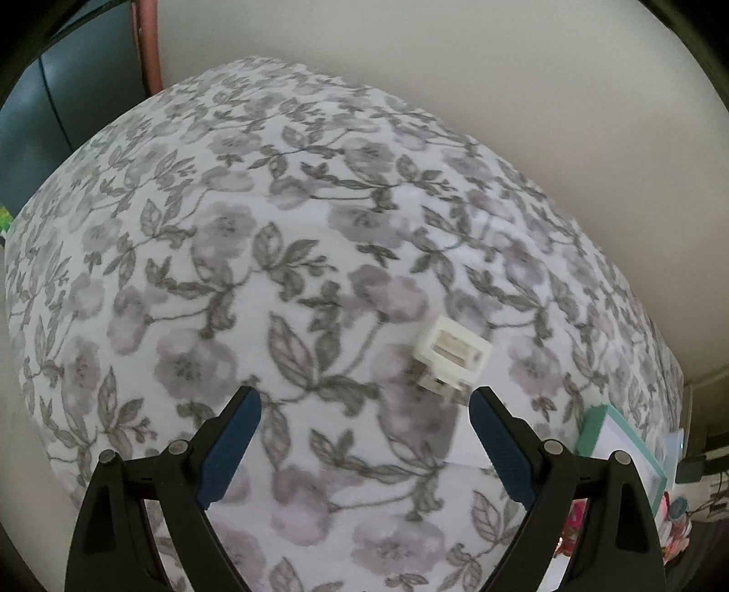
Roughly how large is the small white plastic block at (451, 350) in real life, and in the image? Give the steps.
Real span: about 5.5 cm
Edge pixels: (431, 391), (464, 326)
Span in the image = sqrt((464 - 431)^2 + (391 - 326)^2) = 73 px
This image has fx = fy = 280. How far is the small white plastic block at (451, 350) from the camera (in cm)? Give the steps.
Distance = focal length * real span / span in the image = 280 * 5.5 / 73 = 21.1 cm
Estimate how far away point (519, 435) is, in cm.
7.4
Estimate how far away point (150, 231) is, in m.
0.211
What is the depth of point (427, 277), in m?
0.240
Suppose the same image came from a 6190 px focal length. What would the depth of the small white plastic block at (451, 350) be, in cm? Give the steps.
Distance = focal length * real span / span in the image = 6190 * 5.5 / 73 = 466.4 cm
